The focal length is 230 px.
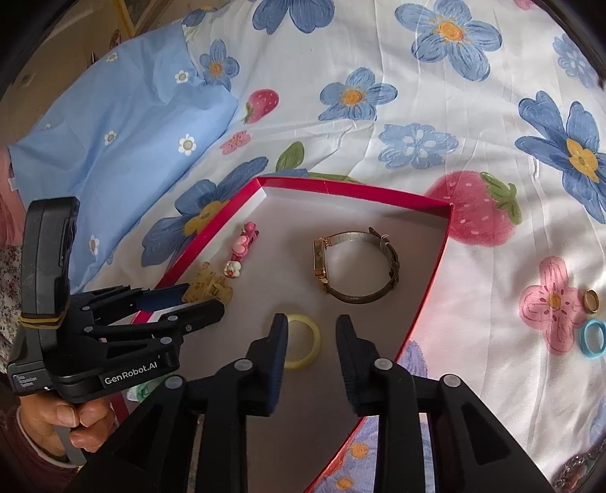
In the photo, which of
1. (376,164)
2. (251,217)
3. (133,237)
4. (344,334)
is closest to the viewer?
(344,334)

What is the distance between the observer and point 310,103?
38.5 centimetres

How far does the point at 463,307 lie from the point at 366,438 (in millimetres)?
106

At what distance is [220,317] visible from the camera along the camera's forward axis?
172mm

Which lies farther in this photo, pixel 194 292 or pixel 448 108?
pixel 448 108

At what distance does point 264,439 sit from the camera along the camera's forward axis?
110 millimetres

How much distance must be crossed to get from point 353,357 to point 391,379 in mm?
19

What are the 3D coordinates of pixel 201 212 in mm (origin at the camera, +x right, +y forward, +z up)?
(-161, 326, 73)

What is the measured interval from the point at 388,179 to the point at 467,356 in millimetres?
213

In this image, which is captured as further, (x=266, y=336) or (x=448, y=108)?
(x=448, y=108)

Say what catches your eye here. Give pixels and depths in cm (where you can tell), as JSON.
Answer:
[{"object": "watch", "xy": [356, 266], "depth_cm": 16.7}, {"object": "blue pillow", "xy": [125, 125]}, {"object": "blue ring band", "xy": [593, 338]}, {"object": "yellow band", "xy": [303, 341]}, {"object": "box", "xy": [416, 256], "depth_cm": 14.9}, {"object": "dark chain", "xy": [576, 467]}]

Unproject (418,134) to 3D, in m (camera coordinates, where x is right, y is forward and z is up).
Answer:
(0.157, 0.269, 0.177)

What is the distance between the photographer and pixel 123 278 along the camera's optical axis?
0.987 ft

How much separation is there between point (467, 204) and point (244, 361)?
23.8 centimetres

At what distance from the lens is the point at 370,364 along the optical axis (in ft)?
0.259

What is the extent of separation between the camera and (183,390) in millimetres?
63

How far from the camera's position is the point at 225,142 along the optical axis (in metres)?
0.462

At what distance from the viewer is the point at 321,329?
0.486ft
